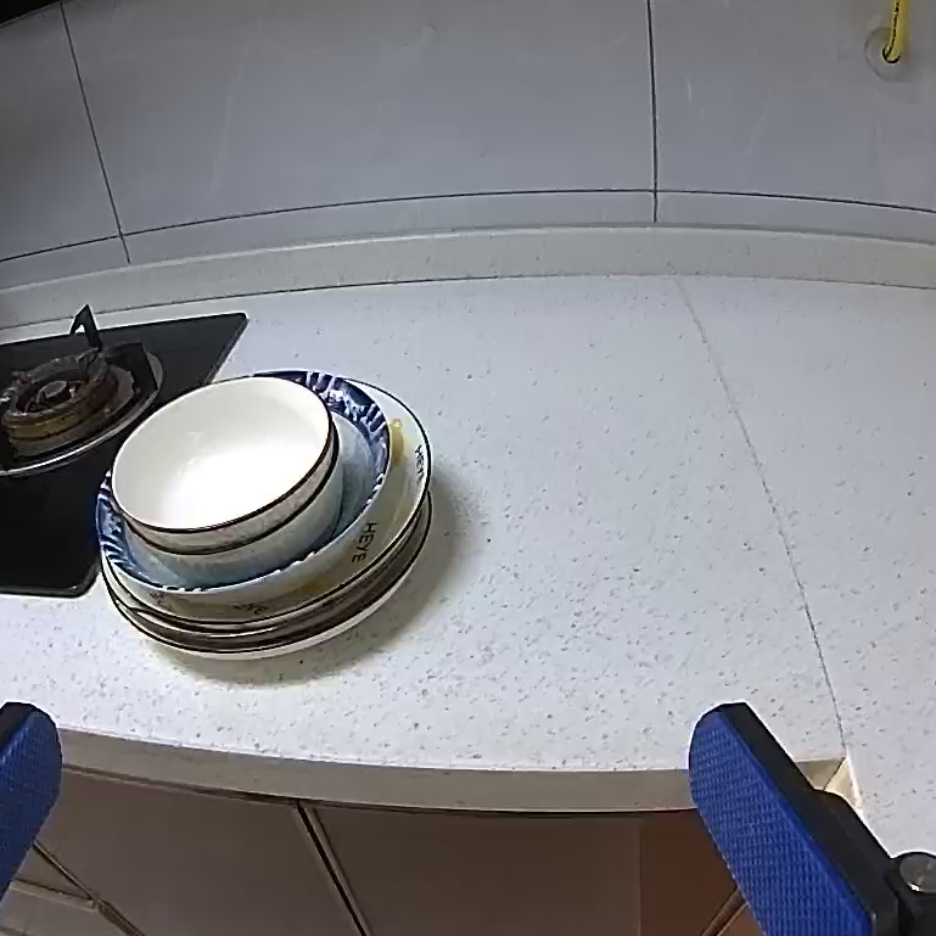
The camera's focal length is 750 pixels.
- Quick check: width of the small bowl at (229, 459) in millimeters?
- 109 millimetres
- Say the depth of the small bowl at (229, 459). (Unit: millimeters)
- 356 millimetres
